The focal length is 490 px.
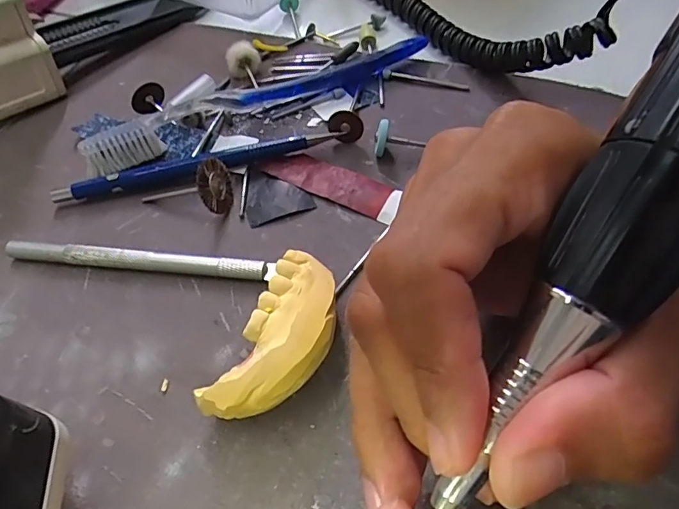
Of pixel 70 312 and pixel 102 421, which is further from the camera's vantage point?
pixel 70 312

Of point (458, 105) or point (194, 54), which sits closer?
point (458, 105)

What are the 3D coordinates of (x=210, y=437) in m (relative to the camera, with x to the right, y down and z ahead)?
(-0.045, 0.063, 0.171)

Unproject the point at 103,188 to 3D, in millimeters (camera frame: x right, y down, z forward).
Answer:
(-111, -31, 232)

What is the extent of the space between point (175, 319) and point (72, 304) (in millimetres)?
46

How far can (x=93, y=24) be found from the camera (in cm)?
30.9

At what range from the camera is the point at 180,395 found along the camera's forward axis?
0.18 m

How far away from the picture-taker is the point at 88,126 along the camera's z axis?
0.26 m

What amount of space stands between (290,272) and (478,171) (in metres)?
0.09

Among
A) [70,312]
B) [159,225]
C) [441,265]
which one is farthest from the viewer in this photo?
[159,225]

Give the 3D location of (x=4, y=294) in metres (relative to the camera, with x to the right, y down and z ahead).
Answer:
(-0.142, 0.017, 0.210)

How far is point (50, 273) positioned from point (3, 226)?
0.04m

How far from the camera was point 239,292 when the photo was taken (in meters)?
0.20

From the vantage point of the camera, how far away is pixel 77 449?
17.1cm

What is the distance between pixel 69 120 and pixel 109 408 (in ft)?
0.57

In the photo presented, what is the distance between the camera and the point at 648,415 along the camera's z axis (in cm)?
9.0

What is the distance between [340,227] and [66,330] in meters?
0.12

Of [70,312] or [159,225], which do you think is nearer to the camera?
[70,312]

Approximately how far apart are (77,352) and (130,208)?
0.237 feet

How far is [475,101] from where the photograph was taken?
0.26 m

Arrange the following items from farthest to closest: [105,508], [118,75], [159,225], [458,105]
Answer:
[118,75] > [458,105] > [159,225] > [105,508]

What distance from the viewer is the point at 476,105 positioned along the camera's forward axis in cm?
25.6

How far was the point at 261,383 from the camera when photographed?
0.515 ft
